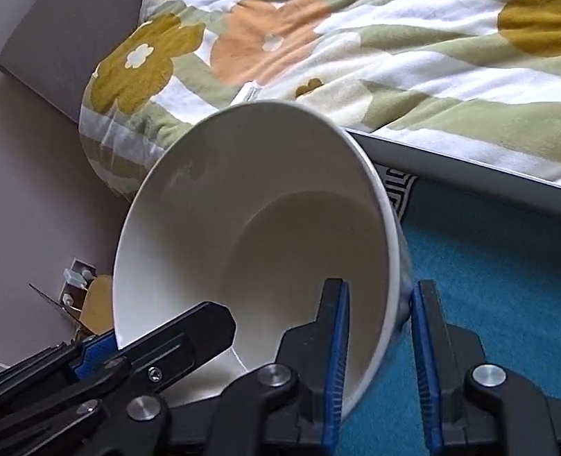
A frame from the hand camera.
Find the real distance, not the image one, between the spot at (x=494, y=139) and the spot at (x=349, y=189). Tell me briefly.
It comes to 0.344 metres.
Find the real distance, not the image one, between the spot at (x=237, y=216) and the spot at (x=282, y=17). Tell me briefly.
It comes to 0.738 metres.
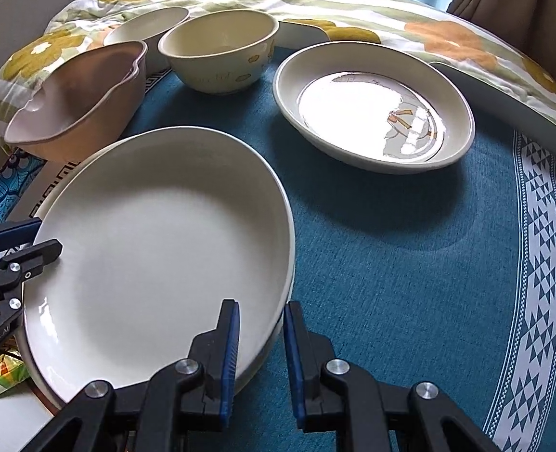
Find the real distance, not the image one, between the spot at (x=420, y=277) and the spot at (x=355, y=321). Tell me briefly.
It comes to 0.052 metres.
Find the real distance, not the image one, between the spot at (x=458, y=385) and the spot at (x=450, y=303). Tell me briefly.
It comes to 0.052 metres.
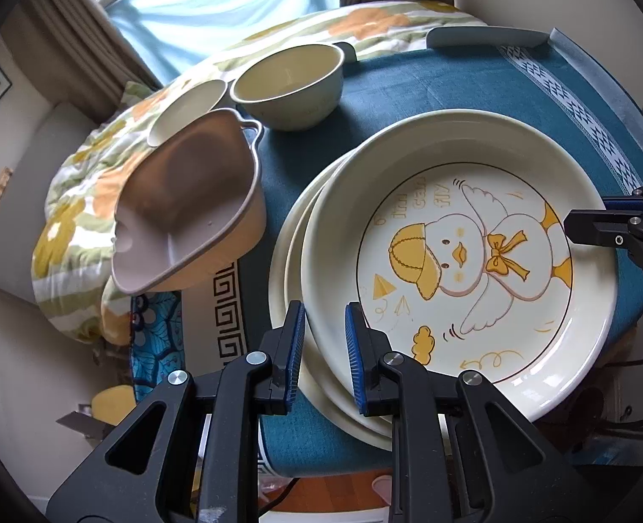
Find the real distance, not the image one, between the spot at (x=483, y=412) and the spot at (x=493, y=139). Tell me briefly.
It comes to 0.145 metres.
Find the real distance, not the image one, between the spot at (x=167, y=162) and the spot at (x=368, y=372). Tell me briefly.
It comes to 0.240 metres.
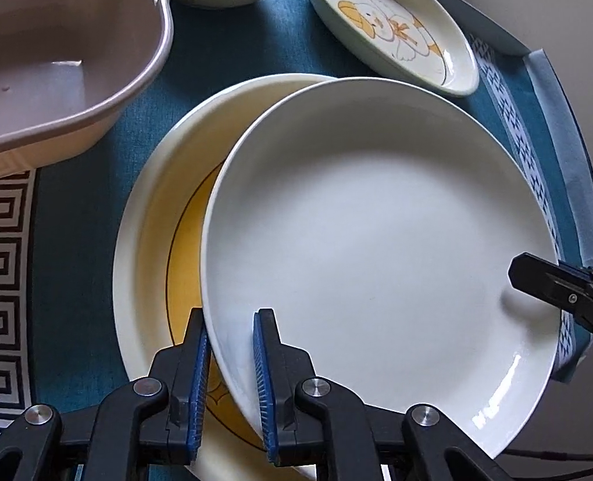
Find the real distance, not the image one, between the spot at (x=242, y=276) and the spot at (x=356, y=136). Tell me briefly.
It comes to 0.083 metres.
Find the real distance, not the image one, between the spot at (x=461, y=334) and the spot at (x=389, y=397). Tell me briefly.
It comes to 0.050 metres.
